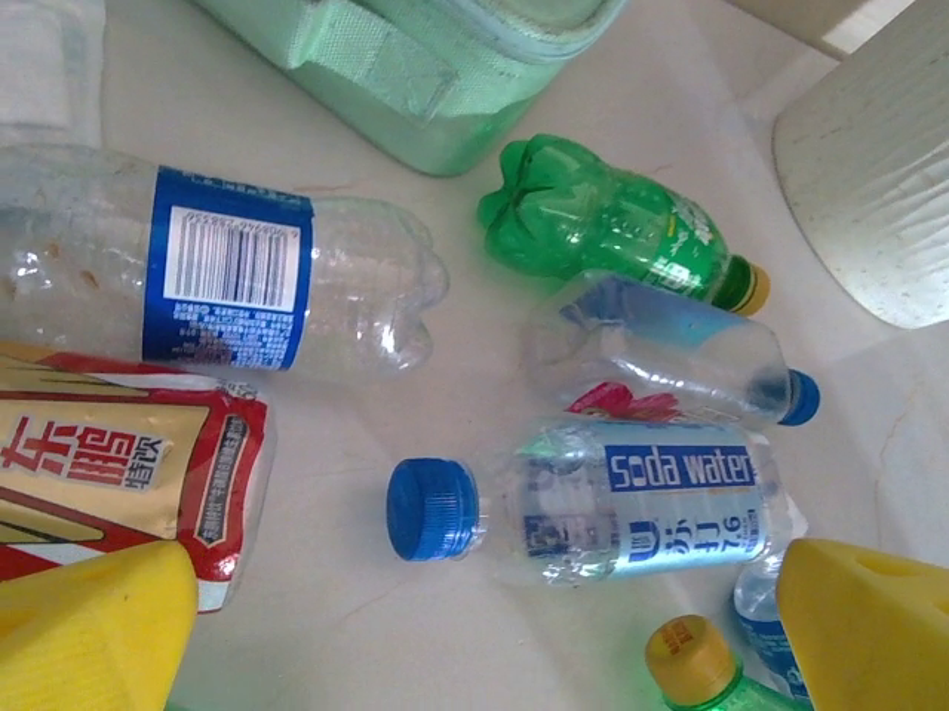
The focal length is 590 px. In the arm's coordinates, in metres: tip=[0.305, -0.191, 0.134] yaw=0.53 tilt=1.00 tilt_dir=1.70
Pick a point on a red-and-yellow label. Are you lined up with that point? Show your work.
Red-and-yellow label: at (119, 474)
Where the gripper would land if lowered straight down: (296, 598)
Error right in the image: about -0.056 m
Error up in the image: about 0.023 m
Image right, in the arm's axes = (cos(yaw), sin(yaw)) = (cos(0.53), sin(0.53)) = (0.863, 0.506)
Image up, in the arm's axes = (-sin(yaw), cos(yaw)) = (-0.506, 0.863)
Move = error right * image right + error up * image up = -0.056 * (0.863, 0.506) + 0.023 * (-0.506, 0.863) = (-0.060, -0.008) m
Goal = tip + move = (0.305, -0.191) + (-0.060, -0.008) = (0.245, -0.199) m
Length of the move = sqrt((-0.060)^2 + (-0.008)^2) = 0.061 m
Lined up (within 0.02 m)? 0.061 >= 0.02, so no
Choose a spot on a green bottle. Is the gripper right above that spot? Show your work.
Green bottle: at (614, 221)
Where the gripper would land if lowered straight down: (296, 598)
Error right in the image: about 0.102 m
Error up in the image: about 0.149 m
Image right, in the arm's axes = (cos(yaw), sin(yaw)) = (cos(0.53), sin(0.53)) = (0.863, 0.506)
Image up, in the arm's axes = (-sin(yaw), cos(yaw)) = (-0.506, 0.863)
Move = error right * image right + error up * image up = 0.102 * (0.863, 0.506) + 0.149 * (-0.506, 0.863) = (0.013, 0.180) m
Goal = tip + move = (0.305, -0.191) + (0.013, 0.180) = (0.318, -0.011) m
Length of the move = sqrt(0.013^2 + 0.180^2) = 0.180 m
Lined up (within 0.02 m)? 0.180 >= 0.02, so no
